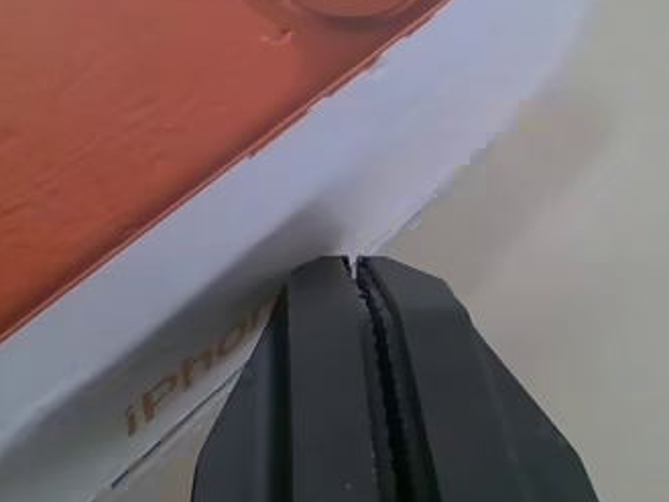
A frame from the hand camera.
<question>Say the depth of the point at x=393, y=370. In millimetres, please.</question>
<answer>78 mm</answer>
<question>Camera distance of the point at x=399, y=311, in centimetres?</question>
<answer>8.5 cm</answer>
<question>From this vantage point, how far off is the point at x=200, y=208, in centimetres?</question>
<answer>8.8 cm</answer>
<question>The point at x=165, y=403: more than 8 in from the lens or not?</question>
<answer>no</answer>
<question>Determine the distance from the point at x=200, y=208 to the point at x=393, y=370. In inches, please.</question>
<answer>1.1 in</answer>
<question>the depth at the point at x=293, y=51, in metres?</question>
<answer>0.101 m</answer>
